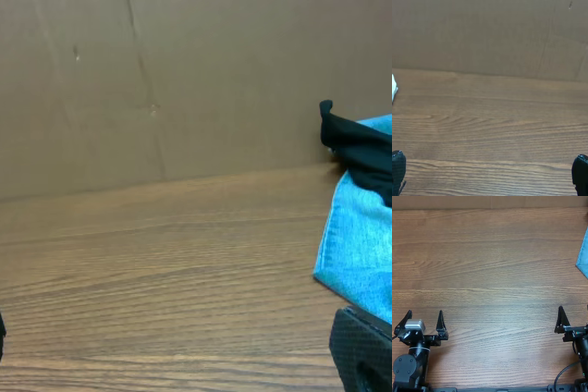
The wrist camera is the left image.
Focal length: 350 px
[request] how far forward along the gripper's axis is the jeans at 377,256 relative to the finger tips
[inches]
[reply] 9.0 inches
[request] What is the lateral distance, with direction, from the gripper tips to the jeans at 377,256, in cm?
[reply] right by 21.3 centimeters
